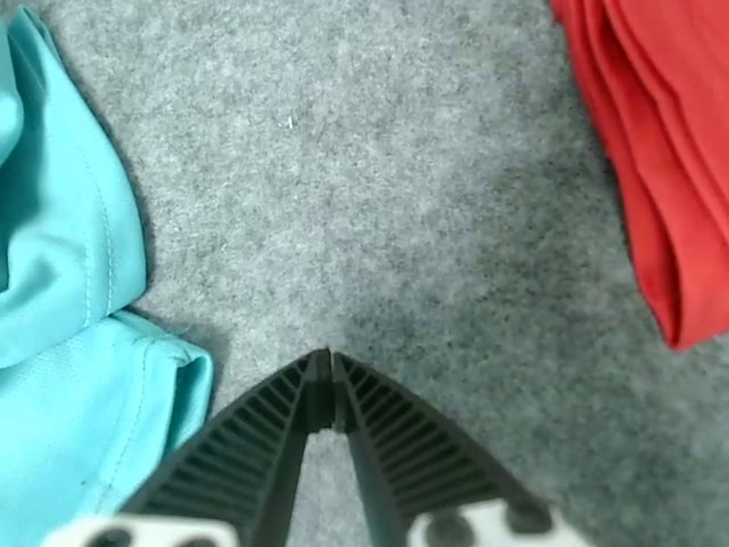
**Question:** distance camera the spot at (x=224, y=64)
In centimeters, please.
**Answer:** 16.7 cm

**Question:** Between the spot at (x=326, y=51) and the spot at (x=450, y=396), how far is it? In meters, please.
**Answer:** 0.111 m

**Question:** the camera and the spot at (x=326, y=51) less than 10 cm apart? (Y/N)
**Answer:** N

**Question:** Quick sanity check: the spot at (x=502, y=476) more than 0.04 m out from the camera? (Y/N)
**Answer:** Y

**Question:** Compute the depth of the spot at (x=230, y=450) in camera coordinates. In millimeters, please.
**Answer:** 90 mm

